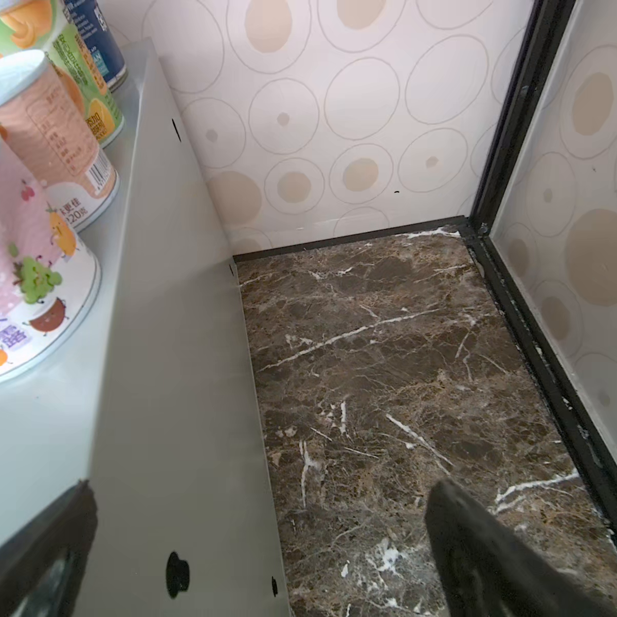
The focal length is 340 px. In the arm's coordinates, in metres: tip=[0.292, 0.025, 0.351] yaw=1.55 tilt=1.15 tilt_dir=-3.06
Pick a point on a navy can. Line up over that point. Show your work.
Navy can: at (89, 22)
Spot straight below the gripper: (334, 575)
Offset right in the image ≈ -0.129 m
Offset up in the image ≈ 0.320 m
Image right, in the arm's axes = (cos(yaw), sin(yaw)) = (cos(1.55), sin(1.55)) = (0.021, 1.000)
Image up, in the arm's axes = (-sin(yaw), cos(yaw)) = (-1.000, 0.021)
Move = offset right · image right + offset up · image up = -0.129 · (0.021, 1.000) + 0.320 · (-1.000, 0.021) = (-0.323, -0.122) m
Target = tip + move = (0.292, 0.025) + (-0.323, -0.122) = (-0.031, -0.097) m
Distance to move = √((-0.323)² + (-0.122)²) = 0.345 m
Lined up before moving (within 0.02 m)? 0.345 ≥ 0.02, so no
